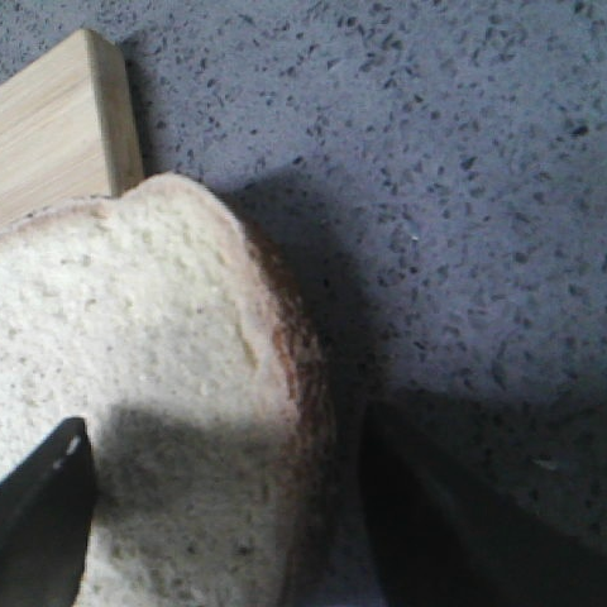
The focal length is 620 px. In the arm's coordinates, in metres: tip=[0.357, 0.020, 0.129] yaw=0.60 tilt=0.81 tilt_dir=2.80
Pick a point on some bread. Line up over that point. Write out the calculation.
Bread: pixel (137, 315)
Going straight down, the gripper lands at: (236, 460)
Offset right in the picture ~ -0.019 m
Offset up in the picture ~ 0.030 m
Picture right, in the arm's axes = (cos(yaw), sin(yaw)) = (cos(0.60), sin(0.60)) = (0.825, 0.565)
Picture up, in the arm's axes = (-sin(yaw), cos(yaw)) = (-0.565, 0.825)
Move = offset right * picture right + offset up * picture up = -0.019 * (0.825, 0.565) + 0.030 * (-0.565, 0.825) = (-0.033, 0.014) m
Goal = tip + move = (0.357, 0.020) + (-0.033, 0.014) = (0.324, 0.034) m
Length of the move = sqrt((-0.033)**2 + 0.014**2) = 0.036 m
Lined up before the move (within 0.02 m)? 0.036 >= 0.02, so no
